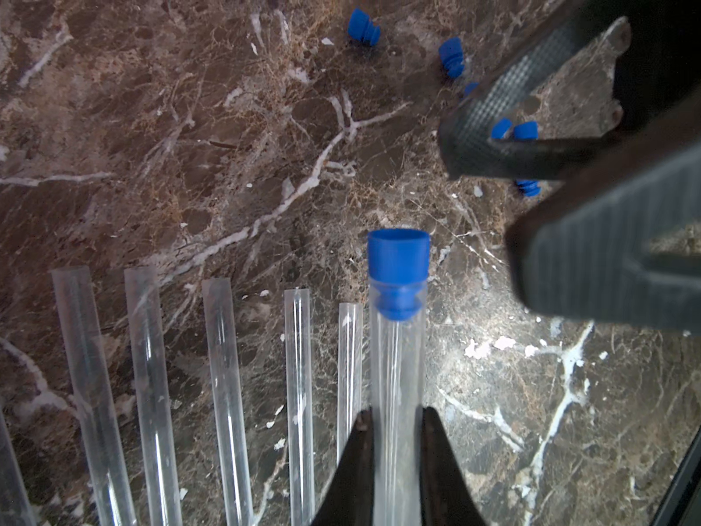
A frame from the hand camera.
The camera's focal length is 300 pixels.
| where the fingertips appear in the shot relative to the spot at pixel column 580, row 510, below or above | above |
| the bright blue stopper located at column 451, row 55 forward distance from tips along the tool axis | 18.6 cm |
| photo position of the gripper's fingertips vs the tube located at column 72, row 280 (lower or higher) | lower |
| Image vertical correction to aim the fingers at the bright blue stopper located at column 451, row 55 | up |
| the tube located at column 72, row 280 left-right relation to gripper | left |
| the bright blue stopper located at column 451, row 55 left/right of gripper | right |
